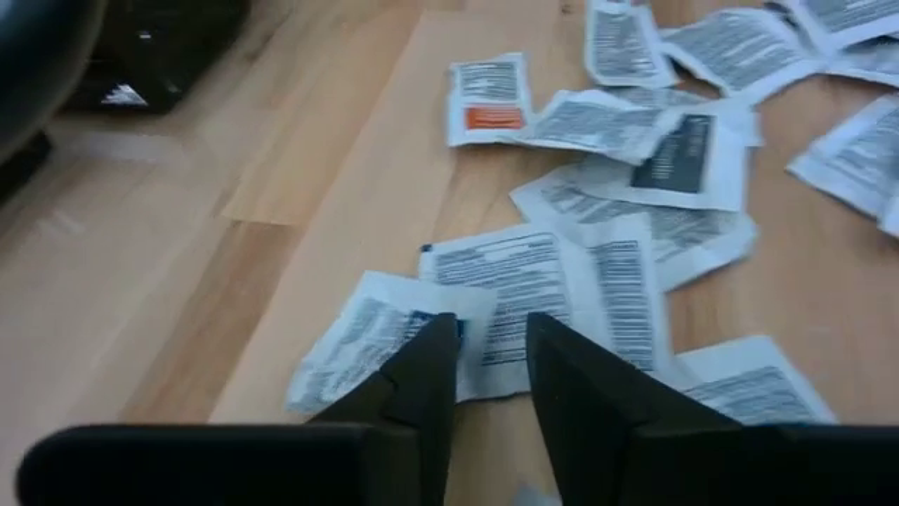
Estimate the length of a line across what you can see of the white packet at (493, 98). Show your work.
Physical size ≈ 3.3 cm
Endpoints: (448, 103), (530, 95)
Size in the image = √((530 - 448)² + (103 - 95)²) = 82 px
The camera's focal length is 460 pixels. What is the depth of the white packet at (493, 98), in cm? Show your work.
Distance = focal length · physical size / size in the image = 460 · 3.3 / 82 = 18.5 cm
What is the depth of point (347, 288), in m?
0.14
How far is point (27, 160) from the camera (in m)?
0.19
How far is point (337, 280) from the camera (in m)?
0.14
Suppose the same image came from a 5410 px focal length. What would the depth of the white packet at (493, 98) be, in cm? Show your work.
Distance = focal length · physical size / size in the image = 5410 · 3.3 / 82 = 217.7 cm
